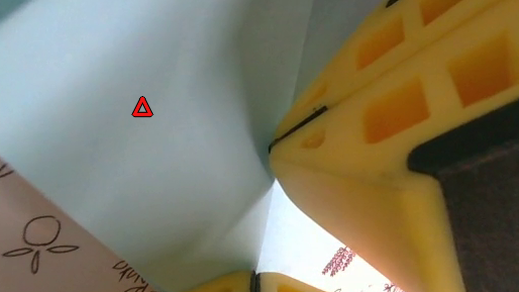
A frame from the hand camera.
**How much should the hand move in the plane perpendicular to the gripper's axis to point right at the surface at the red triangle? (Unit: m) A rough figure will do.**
left: 0.02 and up: 0.05

